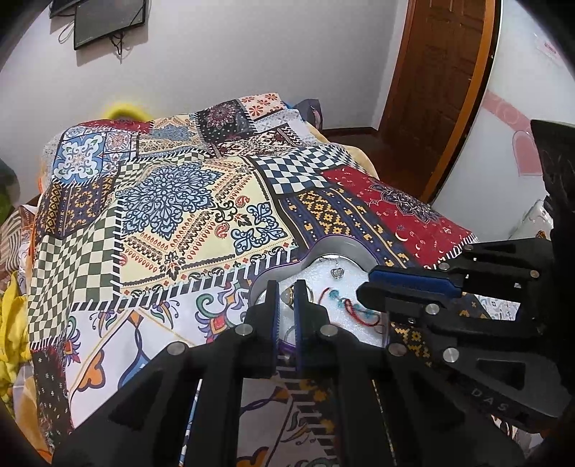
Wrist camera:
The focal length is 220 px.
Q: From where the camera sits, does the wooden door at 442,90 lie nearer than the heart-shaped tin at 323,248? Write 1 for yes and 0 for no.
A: 0
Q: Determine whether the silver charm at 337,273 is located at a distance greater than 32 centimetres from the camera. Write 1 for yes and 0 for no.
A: 0
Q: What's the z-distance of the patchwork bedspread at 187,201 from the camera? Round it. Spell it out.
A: twenty-two centimetres
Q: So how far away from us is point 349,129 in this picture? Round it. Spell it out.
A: one hundred eighty-five centimetres
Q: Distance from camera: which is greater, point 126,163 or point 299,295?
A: point 126,163
